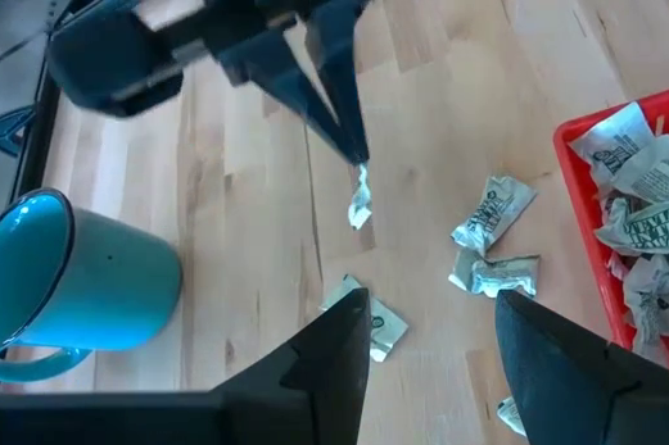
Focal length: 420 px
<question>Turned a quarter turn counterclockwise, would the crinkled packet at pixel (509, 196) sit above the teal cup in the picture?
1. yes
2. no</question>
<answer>1</answer>
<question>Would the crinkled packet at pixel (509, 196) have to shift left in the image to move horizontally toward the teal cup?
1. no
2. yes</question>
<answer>2</answer>
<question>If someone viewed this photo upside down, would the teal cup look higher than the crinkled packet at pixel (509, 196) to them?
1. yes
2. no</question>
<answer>1</answer>
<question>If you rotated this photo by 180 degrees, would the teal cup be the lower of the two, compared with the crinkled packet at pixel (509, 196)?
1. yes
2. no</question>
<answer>2</answer>
